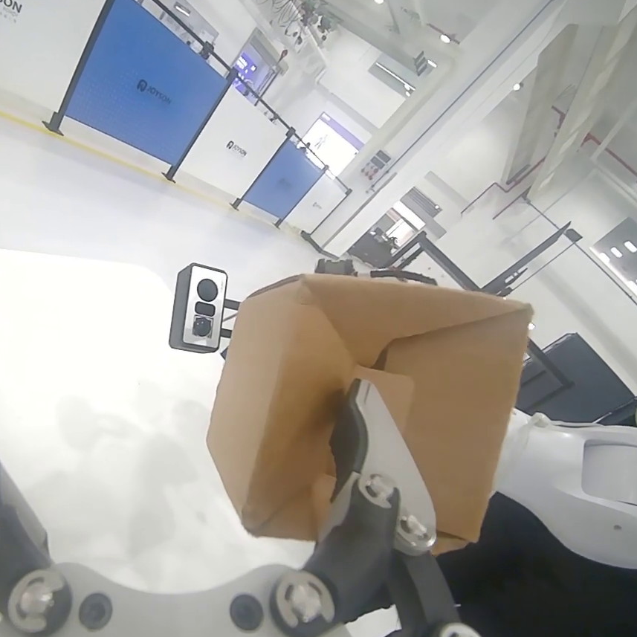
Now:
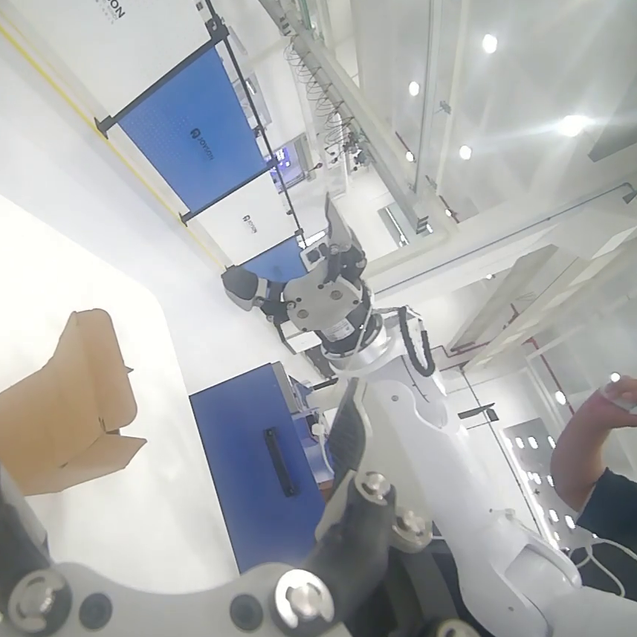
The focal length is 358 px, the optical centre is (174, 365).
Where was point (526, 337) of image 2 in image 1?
[582, 136]
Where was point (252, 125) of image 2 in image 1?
[197, 49]
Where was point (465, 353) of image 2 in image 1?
[523, 180]
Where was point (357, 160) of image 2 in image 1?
[323, 28]
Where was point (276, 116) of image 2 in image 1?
[220, 25]
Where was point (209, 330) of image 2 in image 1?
[237, 273]
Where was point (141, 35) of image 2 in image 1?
[48, 17]
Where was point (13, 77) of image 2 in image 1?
out of view
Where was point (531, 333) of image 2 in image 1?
[586, 129]
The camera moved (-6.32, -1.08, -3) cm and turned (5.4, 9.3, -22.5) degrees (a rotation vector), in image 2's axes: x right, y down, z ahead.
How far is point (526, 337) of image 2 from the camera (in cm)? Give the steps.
In image 1: (582, 136)
Lens distortion: too large to triangulate
Depth by eye ≈ 572.5 cm
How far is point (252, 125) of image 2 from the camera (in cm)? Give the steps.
In image 1: (197, 49)
Lens distortion: too large to triangulate
Depth by eye ≈ 332.9 cm
